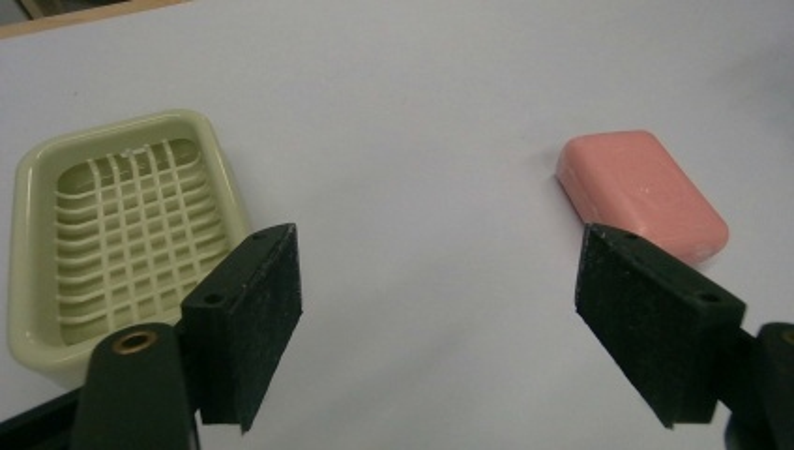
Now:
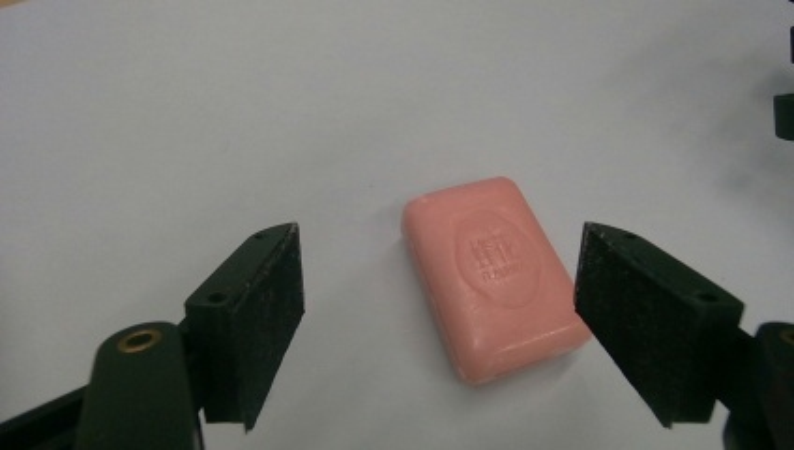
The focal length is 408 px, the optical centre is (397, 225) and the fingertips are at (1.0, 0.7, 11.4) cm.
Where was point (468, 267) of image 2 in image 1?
[626, 184]
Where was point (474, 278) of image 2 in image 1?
[632, 191]
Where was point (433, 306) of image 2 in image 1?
[594, 213]
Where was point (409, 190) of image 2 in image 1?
[564, 135]
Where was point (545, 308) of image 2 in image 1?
[689, 215]
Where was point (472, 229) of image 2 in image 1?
[625, 160]
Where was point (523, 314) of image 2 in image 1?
[673, 217]
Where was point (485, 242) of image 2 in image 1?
[636, 169]
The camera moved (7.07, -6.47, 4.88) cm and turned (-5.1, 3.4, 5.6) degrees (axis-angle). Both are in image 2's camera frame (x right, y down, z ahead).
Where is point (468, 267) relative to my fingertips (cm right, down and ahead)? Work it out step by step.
Same point in image 1: (626, 184)
Lens distortion: small
With the camera's turn undone = (626, 184) rotated by (5.1, -3.4, -5.6) degrees = (592, 128)
Shift in y = 128 − 267 = -139 px
Pixels from centre = 128 − 225 = -97 px
Depth = (focal length × move down − pixels from centre × move ahead) ÷ shift = (408 × (-6.47) − (-97) × 4.88) ÷ (-139) = (-2639.76 − (-473.36)) ÷ (-139) = -2166.4 ÷ (-139) = 15.6 cm
Right of the camera = (x − centre x) × depth ÷ focal length = (468 − 397) × 15.6 ÷ 408 = 2.7 cm
Down from the camera = (y − centre y) × depth ÷ focal length = (267 − 225) × 15.6 ÷ 408 = 1.6 cm
Offset = (right, down, depth) − fingertips = (2.7, 1.6, 15.6) − (1.0, 0.7, 11.4) = (1.7, 0.9, 4.2) cm
Is that point where the fingertips would close? no
